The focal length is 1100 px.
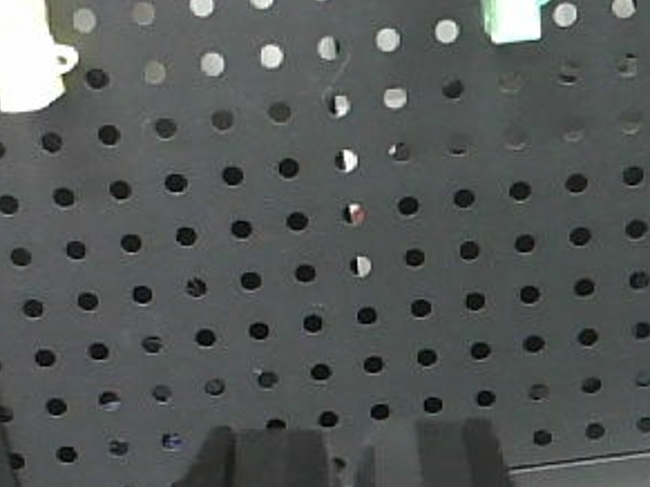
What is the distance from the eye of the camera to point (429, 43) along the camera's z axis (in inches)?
11.57

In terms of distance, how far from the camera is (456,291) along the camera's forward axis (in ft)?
1.042

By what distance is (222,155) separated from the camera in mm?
303

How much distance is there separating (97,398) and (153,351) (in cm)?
2.2

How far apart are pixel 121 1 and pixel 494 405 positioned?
0.159 meters

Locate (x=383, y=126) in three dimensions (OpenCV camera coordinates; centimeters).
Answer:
(1.6, -3.2, 30.1)

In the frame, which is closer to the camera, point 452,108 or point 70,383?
point 452,108

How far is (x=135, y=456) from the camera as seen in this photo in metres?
0.335

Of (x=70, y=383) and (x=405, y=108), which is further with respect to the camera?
(x=70, y=383)

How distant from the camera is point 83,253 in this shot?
31.7cm

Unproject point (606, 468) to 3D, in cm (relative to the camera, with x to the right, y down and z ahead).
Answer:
(8.6, 6.9, 33.8)

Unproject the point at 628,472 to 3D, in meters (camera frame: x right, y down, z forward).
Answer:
(0.093, 0.070, 0.339)

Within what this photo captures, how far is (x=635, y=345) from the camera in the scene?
324 millimetres

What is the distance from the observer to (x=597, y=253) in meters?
0.314

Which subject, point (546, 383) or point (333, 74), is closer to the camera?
point (333, 74)

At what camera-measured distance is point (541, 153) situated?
0.998 feet

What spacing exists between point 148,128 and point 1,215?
0.049 m

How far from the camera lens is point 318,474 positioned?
10.1 cm

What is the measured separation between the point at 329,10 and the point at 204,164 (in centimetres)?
5.5

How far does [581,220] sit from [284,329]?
0.298ft

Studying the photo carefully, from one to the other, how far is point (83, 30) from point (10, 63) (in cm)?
2.3
